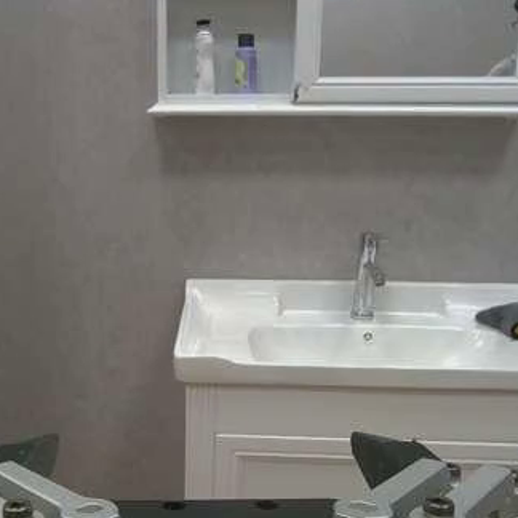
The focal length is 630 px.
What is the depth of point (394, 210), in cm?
141.5
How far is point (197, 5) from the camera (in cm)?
133.3
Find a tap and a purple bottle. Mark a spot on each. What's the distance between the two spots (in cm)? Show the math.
Tap: at (371, 277), depth ≈ 134.1 cm
Purple bottle: at (247, 83), depth ≈ 130.0 cm
Gap across the image ≈ 48.2 cm
Depth gap = 134.1 - 130.0 = 4.1 cm
Total distance = √(gap across the image² + depth gap²) = √(48.2² + 4.1²) = 48.4 cm
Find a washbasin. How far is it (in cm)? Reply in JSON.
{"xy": [247, 331], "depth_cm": 133.0}
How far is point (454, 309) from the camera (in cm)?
141.0
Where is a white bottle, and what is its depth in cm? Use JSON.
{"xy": [205, 37], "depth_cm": 128.0}
